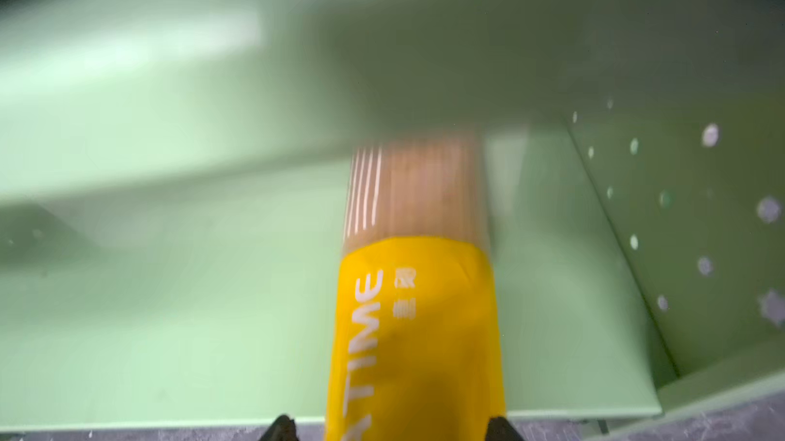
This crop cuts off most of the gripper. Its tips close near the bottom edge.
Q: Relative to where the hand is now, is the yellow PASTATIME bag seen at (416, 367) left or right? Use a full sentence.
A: Relative to my fingers, the yellow PASTATIME bag seen at (416, 367) is on my right.
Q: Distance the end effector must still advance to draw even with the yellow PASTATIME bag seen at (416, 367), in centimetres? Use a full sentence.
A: Along where the gripper points, the separation between its tips and the yellow PASTATIME bag seen at (416, 367) is 2.8 centimetres.
